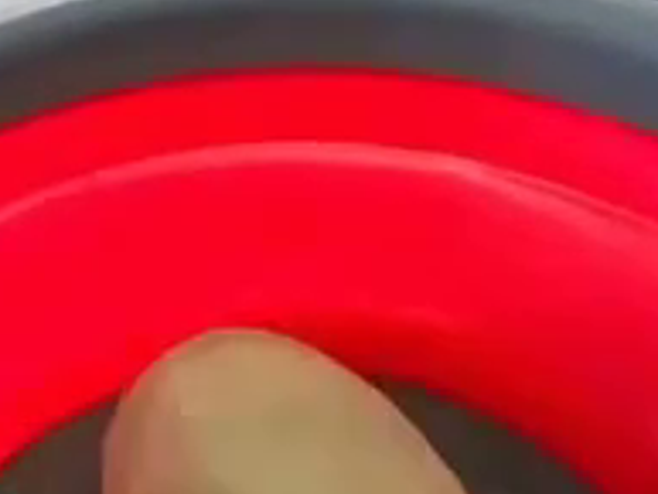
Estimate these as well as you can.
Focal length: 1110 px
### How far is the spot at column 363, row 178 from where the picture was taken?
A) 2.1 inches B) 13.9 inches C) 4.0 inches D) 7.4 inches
D)

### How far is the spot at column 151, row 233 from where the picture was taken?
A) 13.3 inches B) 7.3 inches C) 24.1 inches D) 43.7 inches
B)

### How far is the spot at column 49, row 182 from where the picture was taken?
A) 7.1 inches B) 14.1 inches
A)

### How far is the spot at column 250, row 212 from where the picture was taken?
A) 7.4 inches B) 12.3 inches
A)

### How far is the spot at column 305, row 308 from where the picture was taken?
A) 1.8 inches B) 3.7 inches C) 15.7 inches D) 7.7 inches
D)

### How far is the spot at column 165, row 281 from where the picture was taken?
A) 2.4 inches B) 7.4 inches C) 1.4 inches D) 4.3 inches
B)

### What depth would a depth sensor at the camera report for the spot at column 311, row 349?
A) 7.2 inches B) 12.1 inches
A)

